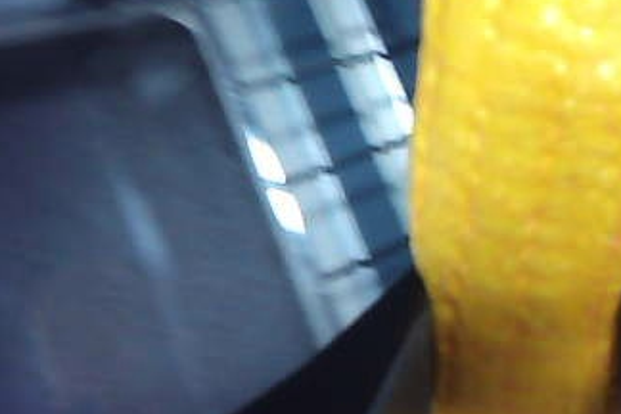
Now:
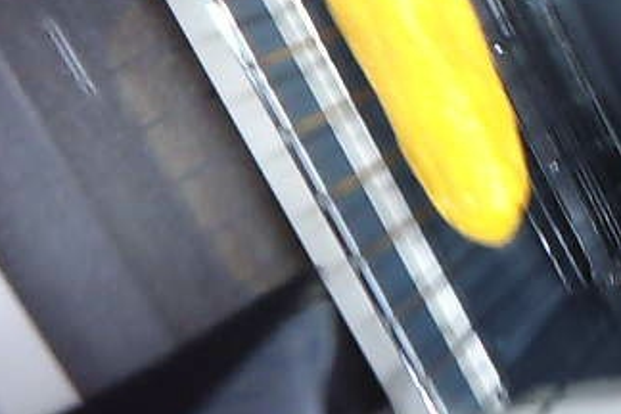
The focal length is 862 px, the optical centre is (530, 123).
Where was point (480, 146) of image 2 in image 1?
out of view
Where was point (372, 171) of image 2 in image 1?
hidden
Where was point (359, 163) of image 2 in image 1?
hidden
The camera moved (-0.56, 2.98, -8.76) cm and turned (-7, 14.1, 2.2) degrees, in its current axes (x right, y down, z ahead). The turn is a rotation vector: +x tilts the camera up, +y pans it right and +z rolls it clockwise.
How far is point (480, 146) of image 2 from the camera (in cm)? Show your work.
Match in image 1: out of view, so can't triangulate
Depth by eye ≈ 28.6 cm
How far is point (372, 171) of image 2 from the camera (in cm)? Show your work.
Match in image 1: hidden, so can't triangulate
Depth by eye ≈ 31.9 cm
